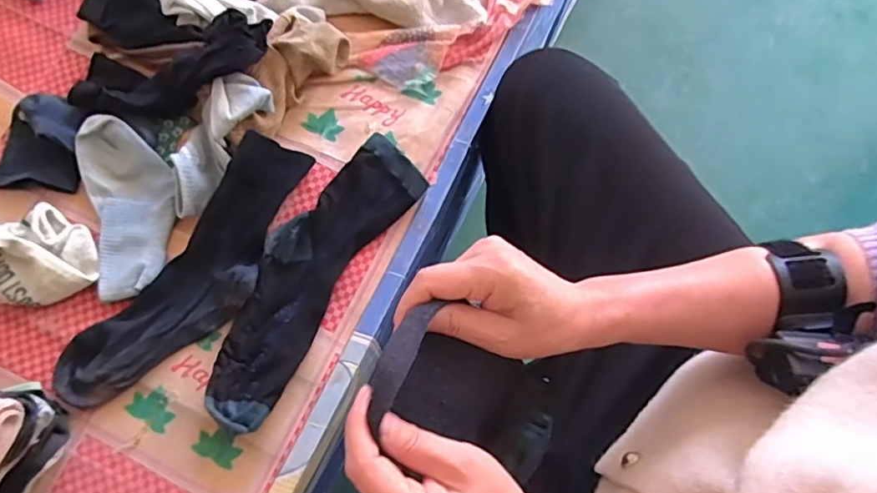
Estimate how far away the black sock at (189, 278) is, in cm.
51.4
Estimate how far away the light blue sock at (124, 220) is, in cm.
53.6
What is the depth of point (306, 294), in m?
0.507
